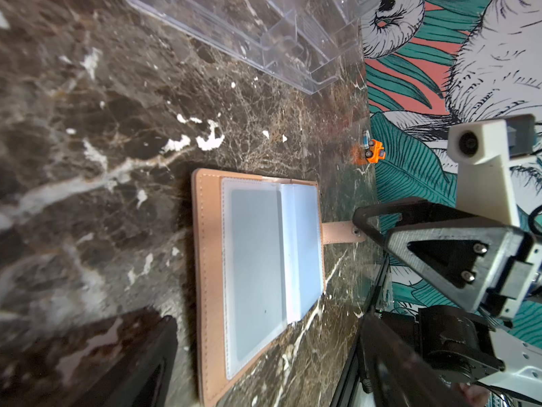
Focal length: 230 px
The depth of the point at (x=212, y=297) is 11.0 cm.
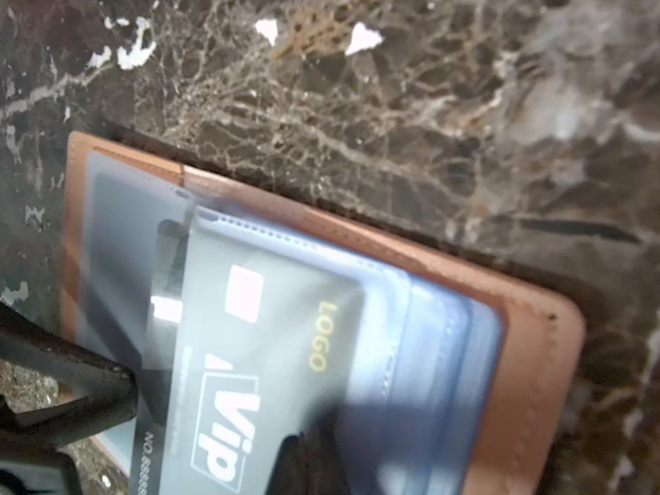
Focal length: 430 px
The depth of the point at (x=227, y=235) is 10.0 cm.
